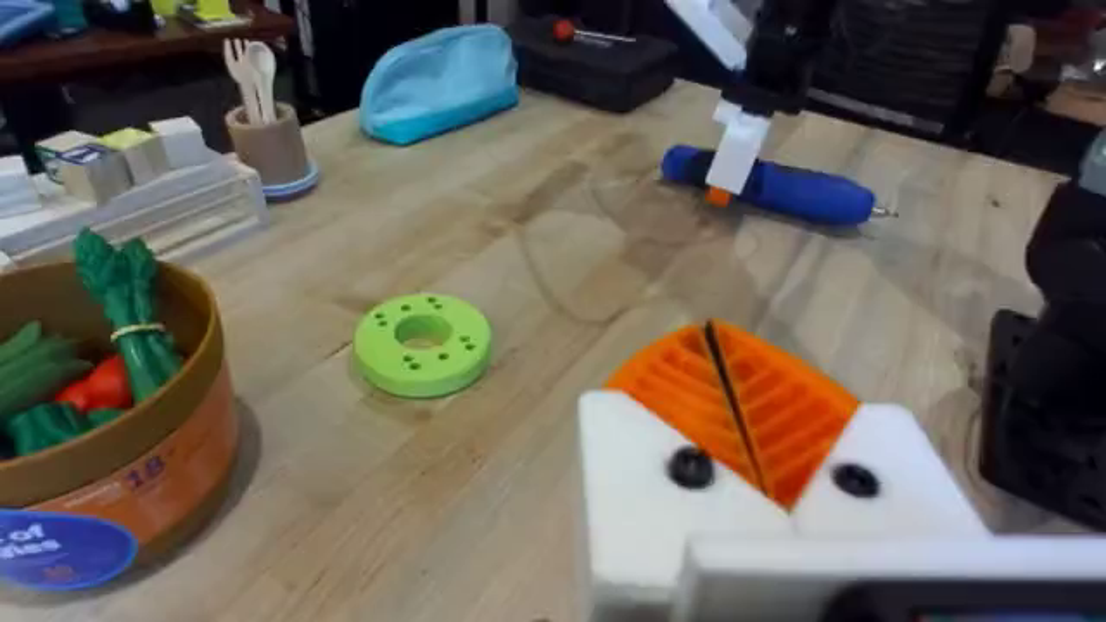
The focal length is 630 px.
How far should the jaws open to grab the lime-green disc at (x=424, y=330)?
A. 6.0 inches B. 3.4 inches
B. 3.4 inches
